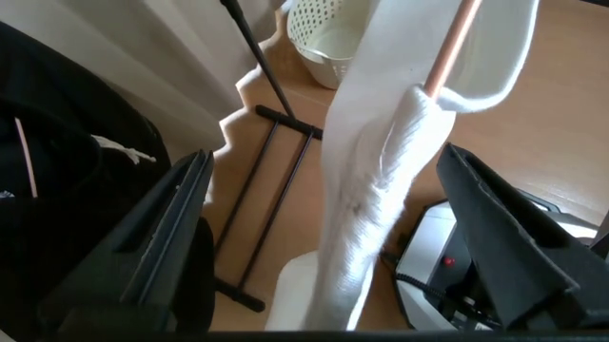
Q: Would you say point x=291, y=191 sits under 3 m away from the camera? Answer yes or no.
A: Yes.
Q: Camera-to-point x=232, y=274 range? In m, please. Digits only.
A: 1.29
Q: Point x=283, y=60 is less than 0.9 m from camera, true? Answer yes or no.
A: No.
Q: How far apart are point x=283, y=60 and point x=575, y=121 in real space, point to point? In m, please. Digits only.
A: 1.18
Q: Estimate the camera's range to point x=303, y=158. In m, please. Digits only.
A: 1.33
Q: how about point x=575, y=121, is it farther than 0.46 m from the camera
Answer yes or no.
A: Yes.
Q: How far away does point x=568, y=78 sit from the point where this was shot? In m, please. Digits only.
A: 1.16
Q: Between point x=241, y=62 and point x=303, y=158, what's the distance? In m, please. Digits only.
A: 0.49
